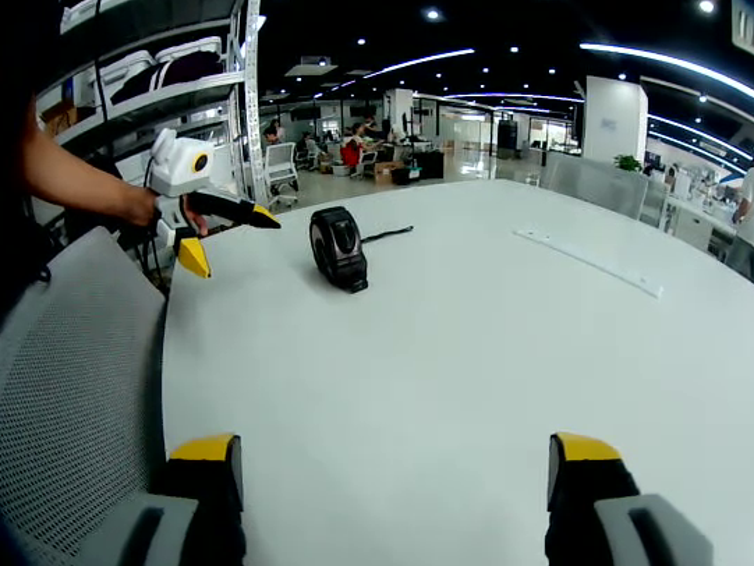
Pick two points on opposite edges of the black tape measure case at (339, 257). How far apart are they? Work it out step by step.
Physical span ≈ 10.3 cm
Endpoints: (328, 208), (347, 291)
Span in the image = √((347 - 328)² + (291 - 208)²) = 85 px
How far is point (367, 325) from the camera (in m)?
0.291
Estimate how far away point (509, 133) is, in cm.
497.8
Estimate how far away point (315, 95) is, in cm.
498.3
